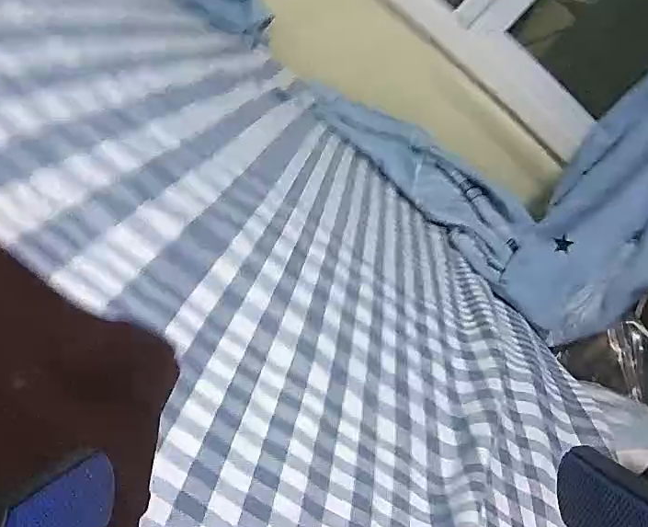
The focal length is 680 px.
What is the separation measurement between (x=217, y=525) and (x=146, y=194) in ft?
0.897

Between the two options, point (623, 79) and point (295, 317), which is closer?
point (295, 317)

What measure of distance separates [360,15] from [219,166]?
813mm

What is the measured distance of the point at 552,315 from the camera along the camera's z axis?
1.079m

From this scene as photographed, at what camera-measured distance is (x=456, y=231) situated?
111.0 centimetres

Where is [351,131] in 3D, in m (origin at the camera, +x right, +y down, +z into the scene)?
(0.048, -0.233, 1.204)

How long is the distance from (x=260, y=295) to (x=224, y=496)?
7.99 inches

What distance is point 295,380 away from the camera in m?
0.423

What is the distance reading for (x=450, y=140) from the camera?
1372 millimetres

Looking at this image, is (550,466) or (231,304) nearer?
(231,304)

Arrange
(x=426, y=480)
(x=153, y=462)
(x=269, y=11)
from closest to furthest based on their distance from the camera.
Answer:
1. (x=153, y=462)
2. (x=426, y=480)
3. (x=269, y=11)

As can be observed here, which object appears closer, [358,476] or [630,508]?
[630,508]

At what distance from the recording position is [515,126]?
1357mm

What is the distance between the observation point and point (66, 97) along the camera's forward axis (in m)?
0.510

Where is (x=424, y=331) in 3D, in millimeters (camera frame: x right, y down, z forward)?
(100, 68, 681)

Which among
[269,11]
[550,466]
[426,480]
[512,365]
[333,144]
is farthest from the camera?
[269,11]

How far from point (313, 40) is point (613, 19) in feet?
2.170

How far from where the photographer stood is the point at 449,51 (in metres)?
1.328

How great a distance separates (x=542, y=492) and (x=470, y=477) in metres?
0.135

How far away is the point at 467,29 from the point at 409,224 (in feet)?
2.016

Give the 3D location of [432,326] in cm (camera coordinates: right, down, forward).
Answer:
(11.3, 6.6, 70.8)

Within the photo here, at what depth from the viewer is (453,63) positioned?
1.333 meters

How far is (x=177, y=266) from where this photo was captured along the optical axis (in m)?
0.433
